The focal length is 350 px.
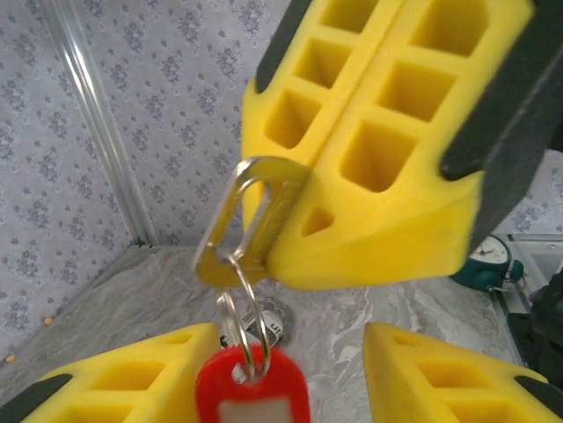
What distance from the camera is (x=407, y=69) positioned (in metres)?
0.056

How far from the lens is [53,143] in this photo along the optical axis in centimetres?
63.8

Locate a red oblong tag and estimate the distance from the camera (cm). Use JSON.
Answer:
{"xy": [251, 391], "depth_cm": 6.6}

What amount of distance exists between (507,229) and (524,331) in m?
0.250

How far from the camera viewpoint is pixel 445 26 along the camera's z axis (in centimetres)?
5.8

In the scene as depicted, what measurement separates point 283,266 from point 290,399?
0.088 feet

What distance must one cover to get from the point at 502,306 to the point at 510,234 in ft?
0.665

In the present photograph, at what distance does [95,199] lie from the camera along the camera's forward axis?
73.4 centimetres

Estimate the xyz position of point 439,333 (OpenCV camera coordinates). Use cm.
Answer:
(21.1, 16.7, 47.1)

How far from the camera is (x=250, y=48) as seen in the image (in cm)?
60.0

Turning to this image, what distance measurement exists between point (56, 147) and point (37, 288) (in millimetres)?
260

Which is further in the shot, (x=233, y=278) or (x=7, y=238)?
(x=7, y=238)

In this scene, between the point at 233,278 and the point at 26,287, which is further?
the point at 26,287

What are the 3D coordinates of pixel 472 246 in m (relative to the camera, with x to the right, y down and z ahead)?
(0.037, 0.007, 0.068)

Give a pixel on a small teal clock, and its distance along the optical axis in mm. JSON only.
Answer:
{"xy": [488, 265], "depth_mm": 508}

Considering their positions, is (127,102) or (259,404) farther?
(127,102)

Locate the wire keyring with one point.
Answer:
(247, 327)

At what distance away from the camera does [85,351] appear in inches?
20.75

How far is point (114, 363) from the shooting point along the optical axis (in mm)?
69

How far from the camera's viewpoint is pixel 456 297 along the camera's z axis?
1.720 ft
